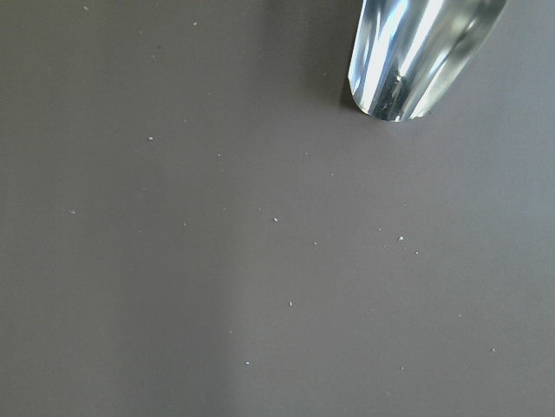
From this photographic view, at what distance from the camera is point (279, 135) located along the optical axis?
0.32 m

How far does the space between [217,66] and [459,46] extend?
0.600 feet

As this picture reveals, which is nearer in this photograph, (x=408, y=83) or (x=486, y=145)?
(x=408, y=83)

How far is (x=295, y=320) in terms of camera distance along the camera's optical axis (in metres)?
0.33

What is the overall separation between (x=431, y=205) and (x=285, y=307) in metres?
0.14

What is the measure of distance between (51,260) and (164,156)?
0.403 ft

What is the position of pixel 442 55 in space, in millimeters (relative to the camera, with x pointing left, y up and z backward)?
(-122, 113, -297)

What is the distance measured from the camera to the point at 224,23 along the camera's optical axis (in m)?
0.32

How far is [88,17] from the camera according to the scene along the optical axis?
312mm

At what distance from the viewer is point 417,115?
0.31 metres

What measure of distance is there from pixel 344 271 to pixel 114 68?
0.800 ft

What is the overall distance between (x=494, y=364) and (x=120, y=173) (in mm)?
344

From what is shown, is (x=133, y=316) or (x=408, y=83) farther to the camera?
(x=133, y=316)

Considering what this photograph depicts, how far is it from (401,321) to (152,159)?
0.790 ft

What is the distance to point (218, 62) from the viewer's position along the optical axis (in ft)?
1.04

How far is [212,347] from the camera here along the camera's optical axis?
0.33 metres

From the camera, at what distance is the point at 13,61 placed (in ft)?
1.03

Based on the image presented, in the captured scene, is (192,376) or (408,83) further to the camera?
(192,376)

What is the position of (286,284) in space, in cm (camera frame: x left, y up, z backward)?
(-0.7, -6.3, -32.6)

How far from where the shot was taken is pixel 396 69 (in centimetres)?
30.1

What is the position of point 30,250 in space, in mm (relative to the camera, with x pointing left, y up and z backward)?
(198, -35, -320)
